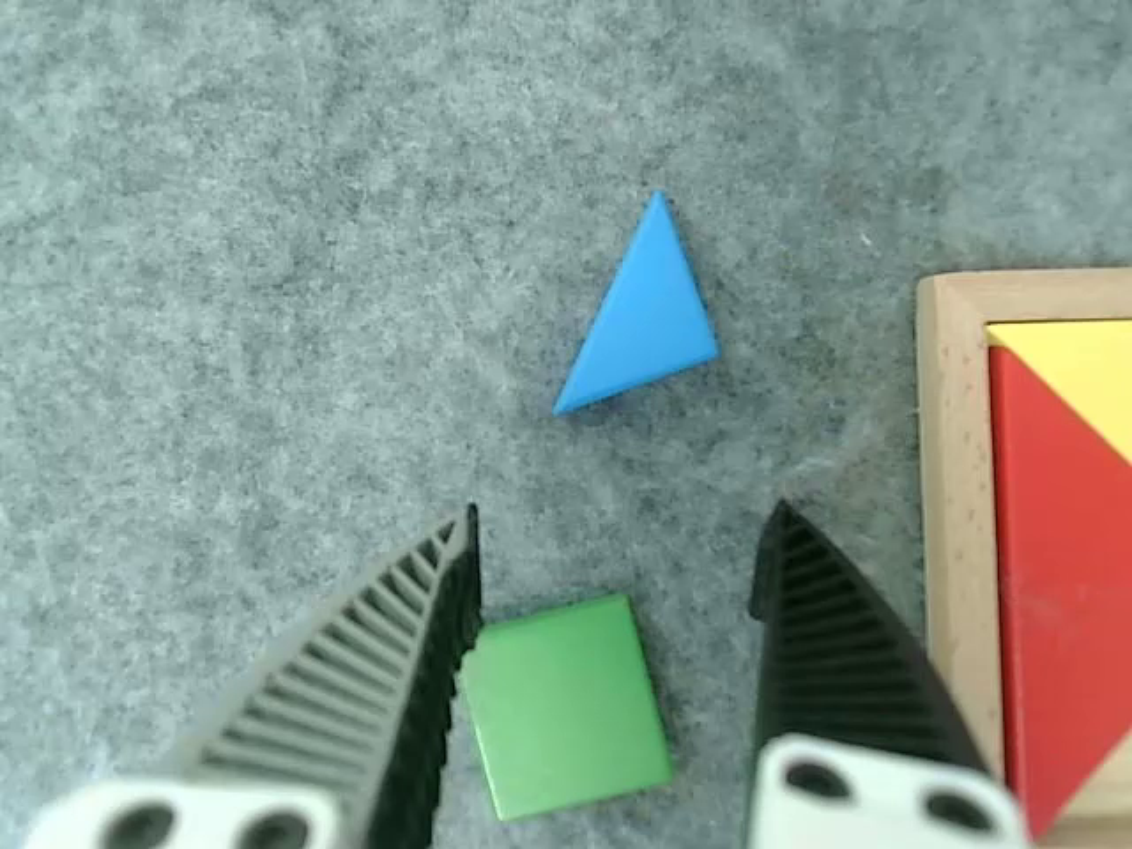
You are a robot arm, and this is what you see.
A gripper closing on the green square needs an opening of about 0.03 m.
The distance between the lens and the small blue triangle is 0.15 m.
